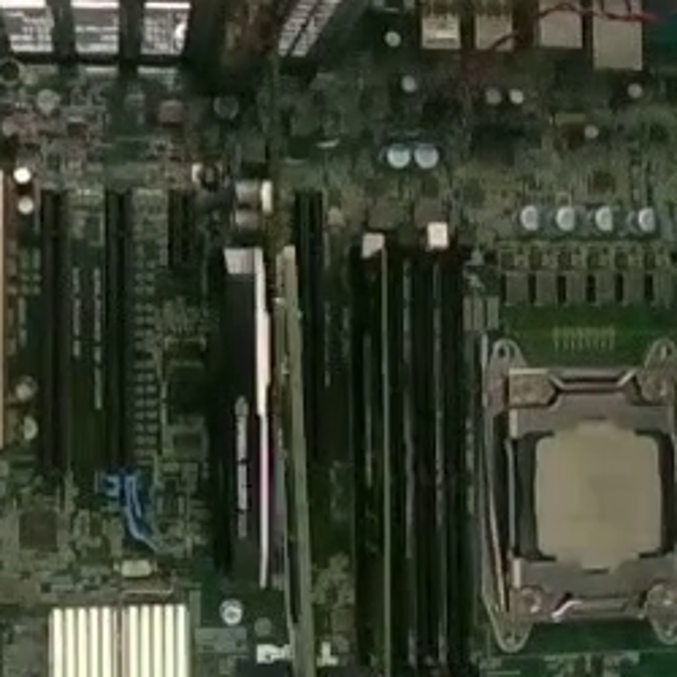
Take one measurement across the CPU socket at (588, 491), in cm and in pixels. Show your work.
True size ≈ 8.2 cm
Opposite edges: (583, 370), (595, 619)
Size in the image = √((595 − 583)² + (619 − 370)²) = 249 px
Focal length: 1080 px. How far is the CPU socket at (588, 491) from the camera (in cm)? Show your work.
Distance = focal length × true size ÷ size in the image = 1080 × 8.2 ÷ 249 = 35.6 cm
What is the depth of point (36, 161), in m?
0.345
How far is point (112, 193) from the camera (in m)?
0.339
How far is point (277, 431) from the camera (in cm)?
28.1
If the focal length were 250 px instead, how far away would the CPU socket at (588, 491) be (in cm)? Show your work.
Distance = focal length × true size ÷ size in the image = 250 × 8.2 ÷ 249 = 8.2 cm
